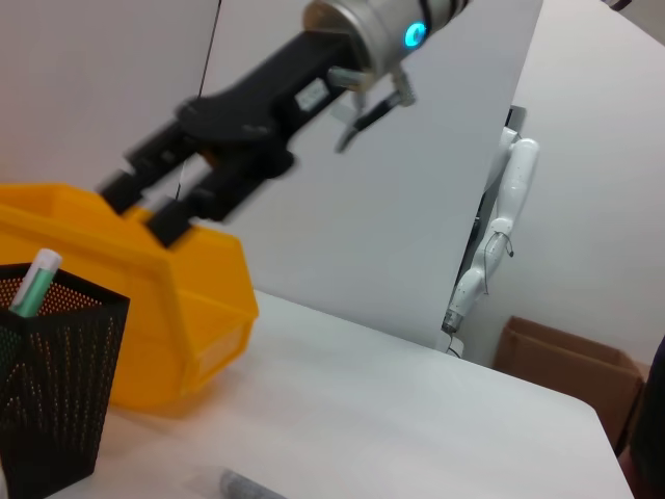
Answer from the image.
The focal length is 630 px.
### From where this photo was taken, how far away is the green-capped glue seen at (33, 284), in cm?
36.2cm.

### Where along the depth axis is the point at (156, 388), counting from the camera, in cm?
45.0cm.

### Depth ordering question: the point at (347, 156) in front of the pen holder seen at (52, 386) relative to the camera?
No.

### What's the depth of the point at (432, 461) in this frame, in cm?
51.2cm.

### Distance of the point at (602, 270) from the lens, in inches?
106.3in.

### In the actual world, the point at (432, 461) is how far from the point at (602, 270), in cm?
244.3cm.

